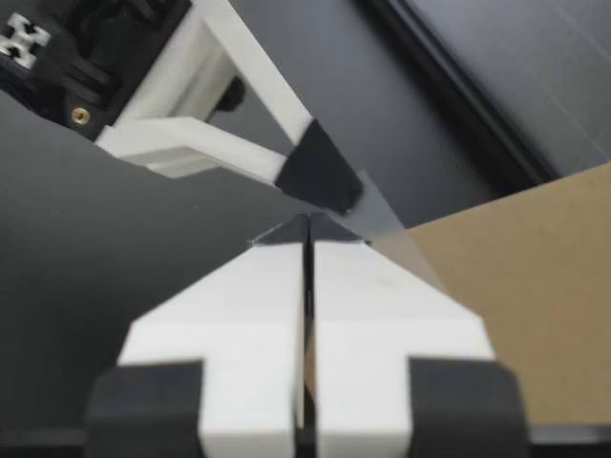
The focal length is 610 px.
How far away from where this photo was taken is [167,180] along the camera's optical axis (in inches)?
15.68

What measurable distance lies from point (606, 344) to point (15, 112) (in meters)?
0.386

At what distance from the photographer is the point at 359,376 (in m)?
0.061

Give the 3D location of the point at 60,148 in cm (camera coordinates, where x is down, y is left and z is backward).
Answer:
(-6.0, 16.1, -40.4)

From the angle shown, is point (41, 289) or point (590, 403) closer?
point (590, 403)

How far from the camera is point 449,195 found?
16.65 inches

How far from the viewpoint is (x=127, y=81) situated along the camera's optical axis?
0.196 metres

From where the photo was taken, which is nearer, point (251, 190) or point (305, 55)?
point (251, 190)

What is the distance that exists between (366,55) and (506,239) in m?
0.303

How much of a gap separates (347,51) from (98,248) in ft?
0.845

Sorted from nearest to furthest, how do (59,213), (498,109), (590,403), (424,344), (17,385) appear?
1. (424,344)
2. (590,403)
3. (17,385)
4. (59,213)
5. (498,109)

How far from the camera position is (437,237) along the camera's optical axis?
0.744ft

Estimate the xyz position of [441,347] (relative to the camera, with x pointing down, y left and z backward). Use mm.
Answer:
(12, -15, -64)

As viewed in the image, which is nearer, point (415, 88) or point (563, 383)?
point (563, 383)

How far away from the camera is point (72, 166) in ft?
1.301

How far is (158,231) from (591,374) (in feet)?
0.836

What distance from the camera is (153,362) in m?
0.063

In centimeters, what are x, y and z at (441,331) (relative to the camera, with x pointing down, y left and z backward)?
(1.0, -1.5, -6.6)

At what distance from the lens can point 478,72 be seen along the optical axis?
0.479 meters

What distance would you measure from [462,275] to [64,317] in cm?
22.3

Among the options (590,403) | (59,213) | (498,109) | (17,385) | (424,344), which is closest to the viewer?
(424,344)

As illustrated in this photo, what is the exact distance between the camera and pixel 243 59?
0.191 m

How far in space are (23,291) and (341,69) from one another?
0.285m
